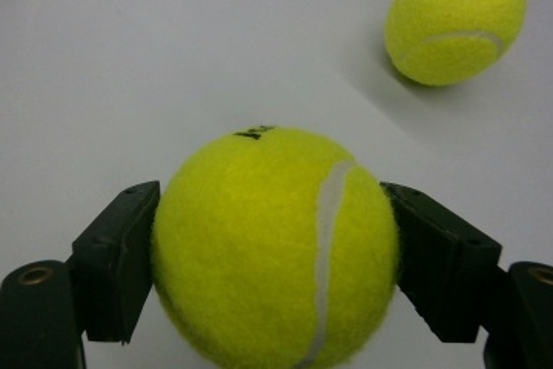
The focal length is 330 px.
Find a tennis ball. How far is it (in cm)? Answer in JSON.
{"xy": [274, 249], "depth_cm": 6.4}
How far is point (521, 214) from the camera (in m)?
0.18
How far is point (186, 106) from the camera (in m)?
0.20
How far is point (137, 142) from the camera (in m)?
0.19
